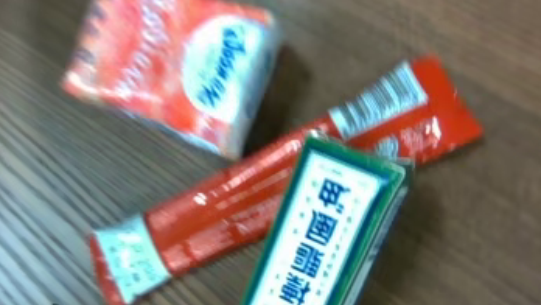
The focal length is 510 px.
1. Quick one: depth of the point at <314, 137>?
6.4 inches.
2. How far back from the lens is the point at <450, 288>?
7.4 inches.
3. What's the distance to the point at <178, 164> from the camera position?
8.2 inches.
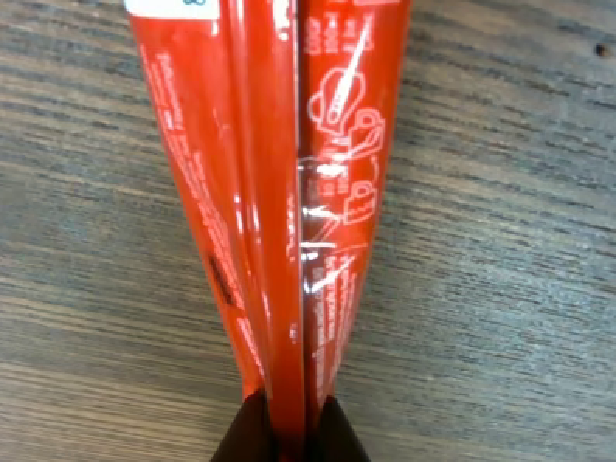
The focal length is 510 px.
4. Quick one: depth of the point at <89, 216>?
2.9 inches.
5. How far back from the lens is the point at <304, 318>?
2.8 inches.
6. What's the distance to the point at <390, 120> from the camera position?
2.4 inches.
